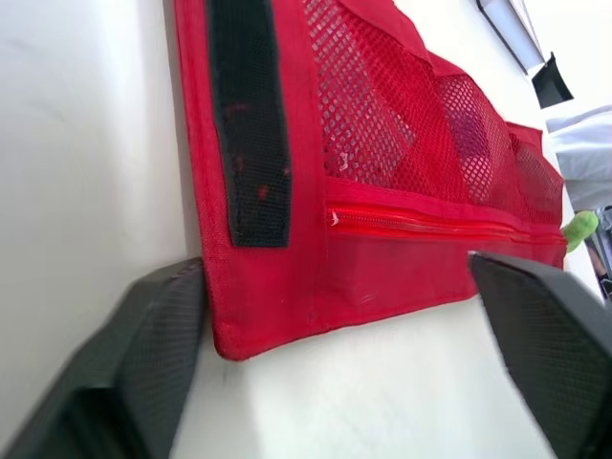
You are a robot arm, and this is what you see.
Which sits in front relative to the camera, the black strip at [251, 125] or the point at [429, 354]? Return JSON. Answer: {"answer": "black strip at [251, 125]"}
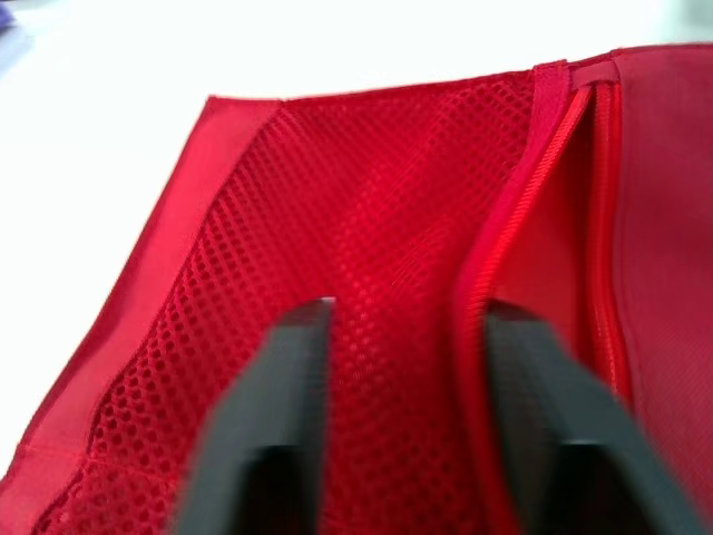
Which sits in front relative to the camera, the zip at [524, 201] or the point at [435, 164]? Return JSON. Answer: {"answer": "zip at [524, 201]"}
